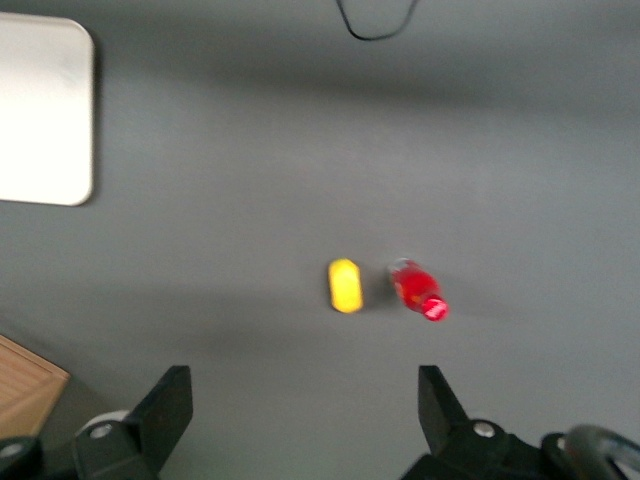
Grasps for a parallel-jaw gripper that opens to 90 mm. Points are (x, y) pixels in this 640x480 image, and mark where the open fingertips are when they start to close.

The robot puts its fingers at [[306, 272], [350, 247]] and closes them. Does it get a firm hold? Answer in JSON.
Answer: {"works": false, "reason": "slips"}

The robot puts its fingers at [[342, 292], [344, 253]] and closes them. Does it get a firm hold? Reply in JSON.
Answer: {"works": false, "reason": "finger_hits_object"}

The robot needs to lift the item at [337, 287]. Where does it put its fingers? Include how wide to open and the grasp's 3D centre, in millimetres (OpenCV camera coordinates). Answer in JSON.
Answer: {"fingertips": [[324, 286], [364, 281]], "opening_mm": 61, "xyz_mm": [30, 66, 583]}

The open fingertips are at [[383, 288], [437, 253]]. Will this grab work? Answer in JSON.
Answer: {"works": false, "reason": "misses"}

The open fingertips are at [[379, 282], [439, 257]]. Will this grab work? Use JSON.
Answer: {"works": false, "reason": "misses"}

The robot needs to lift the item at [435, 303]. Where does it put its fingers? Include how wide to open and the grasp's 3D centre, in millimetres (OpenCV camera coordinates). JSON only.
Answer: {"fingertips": [[408, 315], [440, 284]], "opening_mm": 51, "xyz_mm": [116, 69, 446]}

